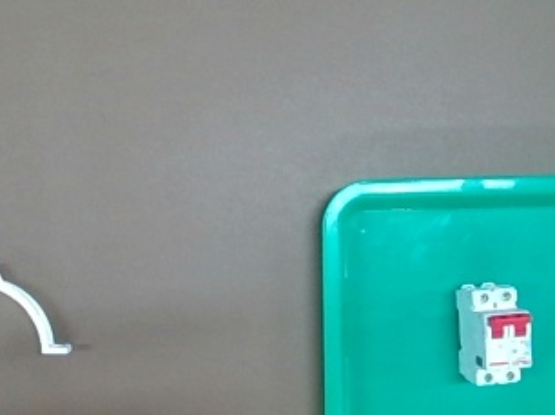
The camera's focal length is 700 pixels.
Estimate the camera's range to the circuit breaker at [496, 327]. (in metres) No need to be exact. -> 0.53
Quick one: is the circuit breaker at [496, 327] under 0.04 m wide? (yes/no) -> No.
